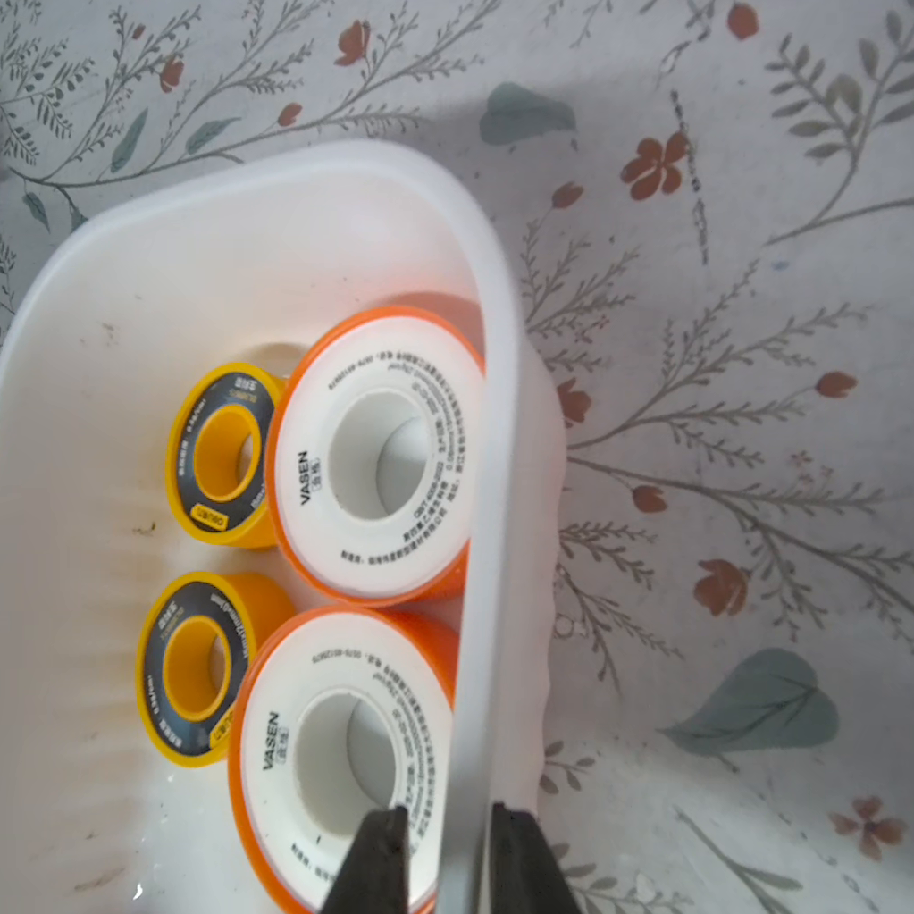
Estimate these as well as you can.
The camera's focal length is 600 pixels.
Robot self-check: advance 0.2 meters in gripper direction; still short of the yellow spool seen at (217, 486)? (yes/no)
no
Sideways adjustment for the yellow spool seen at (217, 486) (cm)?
7.2 centimeters to the left
